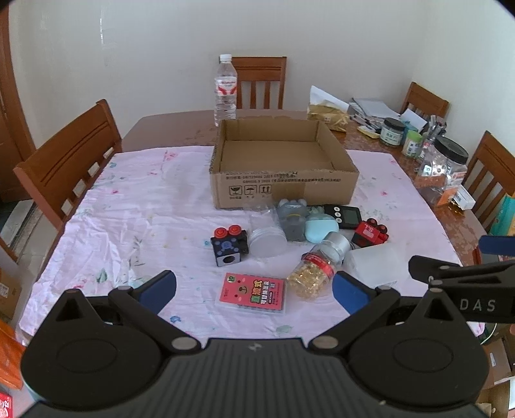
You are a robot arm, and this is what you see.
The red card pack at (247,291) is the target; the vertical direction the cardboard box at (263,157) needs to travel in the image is down.
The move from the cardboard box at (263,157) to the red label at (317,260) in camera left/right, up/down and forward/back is 6 centimetres to the right, 18 centimetres down and 24 centimetres back.
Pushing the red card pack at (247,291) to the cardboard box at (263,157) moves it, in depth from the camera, farther
